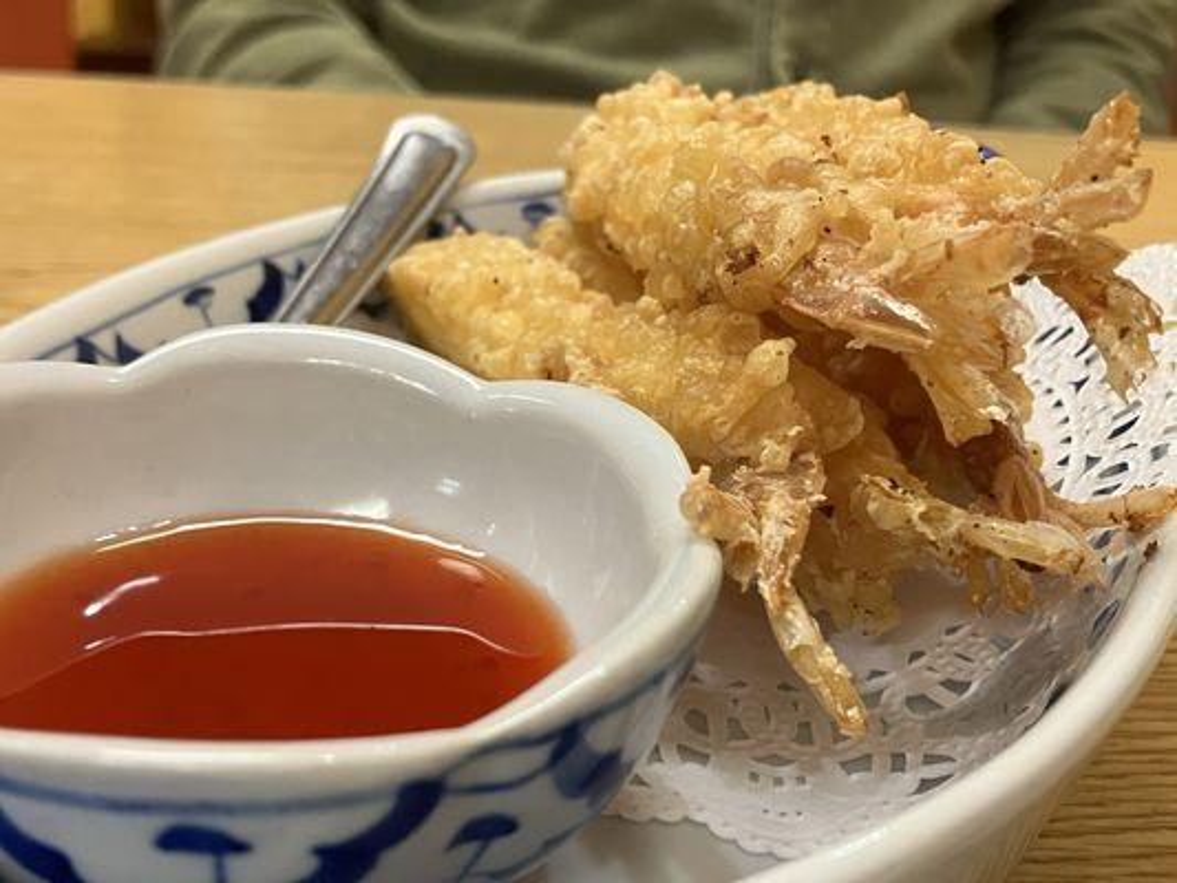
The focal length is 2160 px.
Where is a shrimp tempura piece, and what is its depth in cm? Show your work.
Pixel: (665, 385)
Edges: (449, 239), (864, 711)
Apparent span = sqrt((864 - 449)^2 + (711 - 239)^2) = 628 px
True span ≈ 8.8 cm
Distance from the camera = focal length * true span / apparent span = 2160 * 8.8 / 628 = 30.3 cm
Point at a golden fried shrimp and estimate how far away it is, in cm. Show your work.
Pixel: (862, 228)
Edges: (566, 157), (1153, 307)
Apparent span = sqrt((1153 - 566)^2 + (307 - 157)^2) = 606 px
True span ≈ 8.2 cm
Distance from the camera = focal length * true span / apparent span = 2160 * 8.2 / 606 = 29.2 cm
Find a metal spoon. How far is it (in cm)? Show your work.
Pixel: (383, 217)
Edges: (303, 321), (453, 124)
Apparent span = sqrt((453 - 303)^2 + (321 - 124)^2) = 248 px
True span ≈ 4.4 cm
Distance from the camera = focal length * true span / apparent span = 2160 * 4.4 / 248 = 38.3 cm
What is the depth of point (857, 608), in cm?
30.0
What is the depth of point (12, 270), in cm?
43.0
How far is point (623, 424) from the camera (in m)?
0.28
